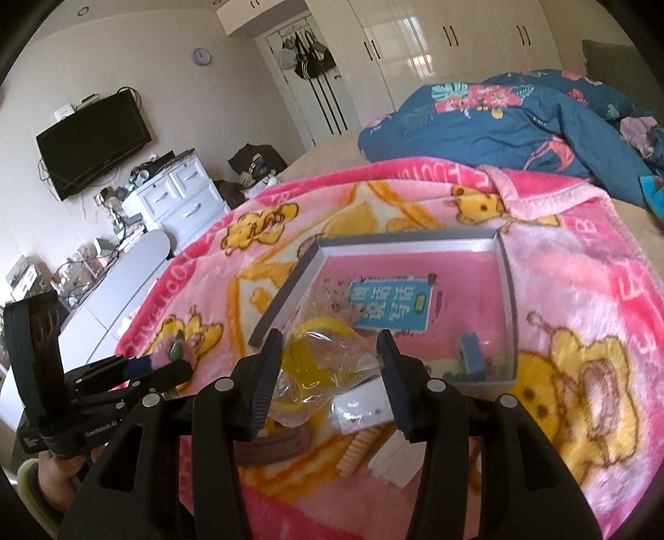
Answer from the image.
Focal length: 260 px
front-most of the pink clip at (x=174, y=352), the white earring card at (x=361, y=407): The pink clip
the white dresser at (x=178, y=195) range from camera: 129.7 cm
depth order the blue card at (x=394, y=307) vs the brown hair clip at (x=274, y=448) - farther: The blue card
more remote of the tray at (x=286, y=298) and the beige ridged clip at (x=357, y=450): The tray
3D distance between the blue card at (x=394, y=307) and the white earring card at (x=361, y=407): 14.3 cm
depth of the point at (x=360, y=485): 16.6 cm
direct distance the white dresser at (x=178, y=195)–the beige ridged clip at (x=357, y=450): 158.8 cm
